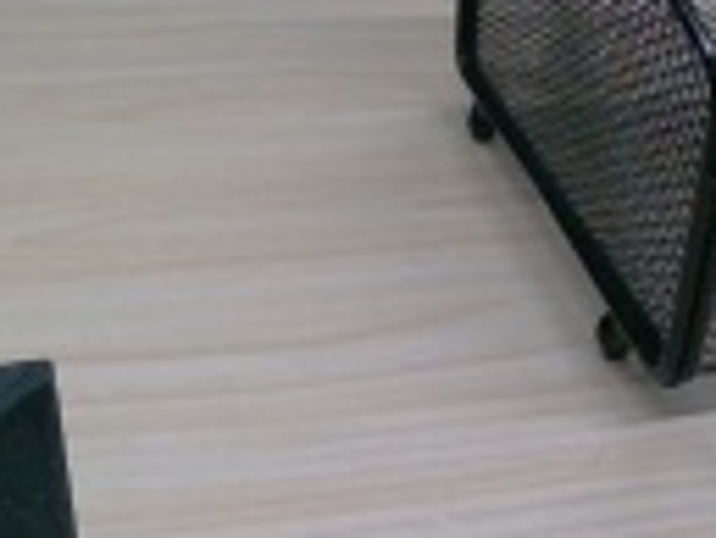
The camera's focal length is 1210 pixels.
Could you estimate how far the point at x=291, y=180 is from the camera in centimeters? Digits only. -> 33.5
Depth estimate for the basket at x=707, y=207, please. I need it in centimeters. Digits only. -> 21.6
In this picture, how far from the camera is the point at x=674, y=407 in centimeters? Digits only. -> 25.0
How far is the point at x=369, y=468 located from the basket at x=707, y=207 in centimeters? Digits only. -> 8.1
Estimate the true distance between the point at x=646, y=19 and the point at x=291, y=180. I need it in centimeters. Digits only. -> 12.9
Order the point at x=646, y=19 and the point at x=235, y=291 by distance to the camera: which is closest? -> point at x=646, y=19
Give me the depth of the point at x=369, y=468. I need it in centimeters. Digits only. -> 23.3
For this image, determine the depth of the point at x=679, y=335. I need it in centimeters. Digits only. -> 23.2
